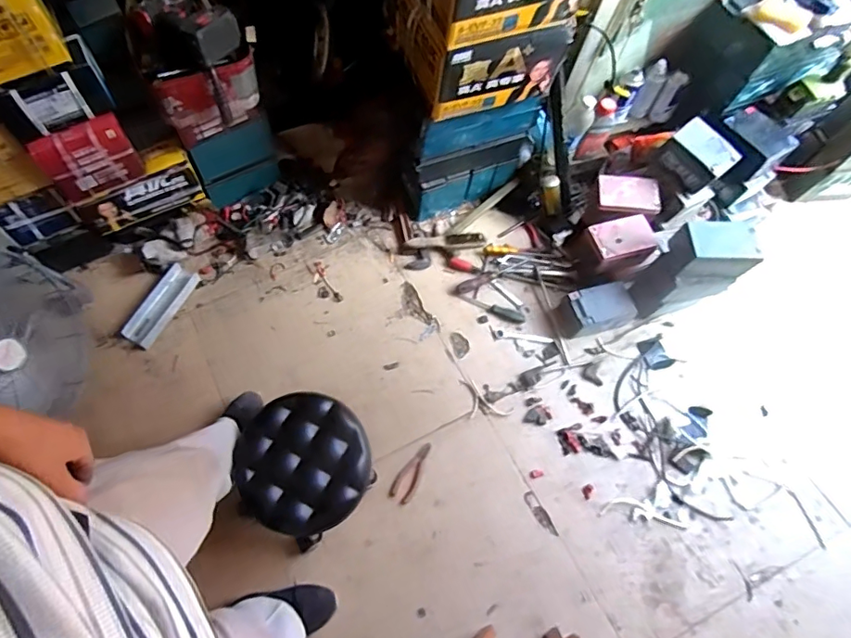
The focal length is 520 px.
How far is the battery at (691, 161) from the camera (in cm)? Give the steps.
Endpoints: (678, 190), (728, 140)
True span ≈ 18.3 cm
Span in pixels = √((728 − 678)² + (190 − 140)²) = 71 px
Distance = focal length × true span ÷ span in pixels = 520 × 18.3 ÷ 71 = 134.0 cm
